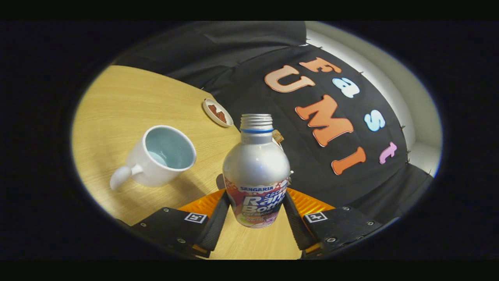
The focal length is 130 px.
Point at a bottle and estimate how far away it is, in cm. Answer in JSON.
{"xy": [255, 169], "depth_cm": 9.9}
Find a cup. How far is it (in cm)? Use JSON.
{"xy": [161, 157], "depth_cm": 18.0}
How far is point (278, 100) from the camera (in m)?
0.817
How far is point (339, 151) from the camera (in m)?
0.699
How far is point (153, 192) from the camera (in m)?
0.135
